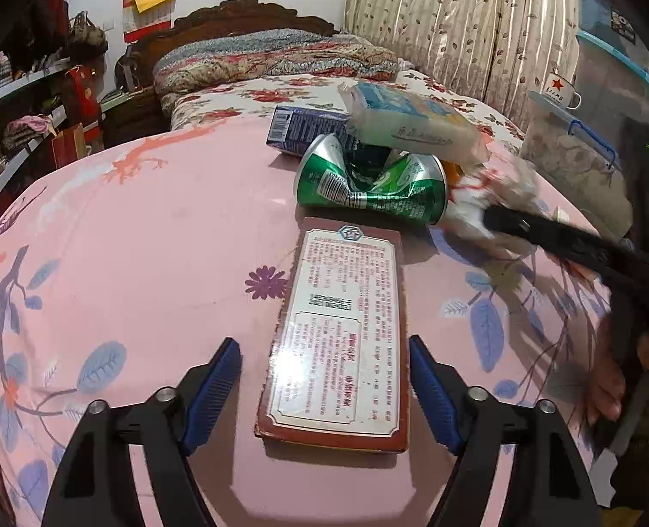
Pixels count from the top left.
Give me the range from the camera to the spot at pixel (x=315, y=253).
That's 0.139 m.
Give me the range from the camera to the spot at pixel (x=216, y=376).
That's 0.085 m.
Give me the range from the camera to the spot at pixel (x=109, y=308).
That's 0.127 m.
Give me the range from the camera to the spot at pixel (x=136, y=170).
That's 0.249 m.
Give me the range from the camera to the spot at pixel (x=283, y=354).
That's 0.101 m.
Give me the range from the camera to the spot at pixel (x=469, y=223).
That's 0.171 m.
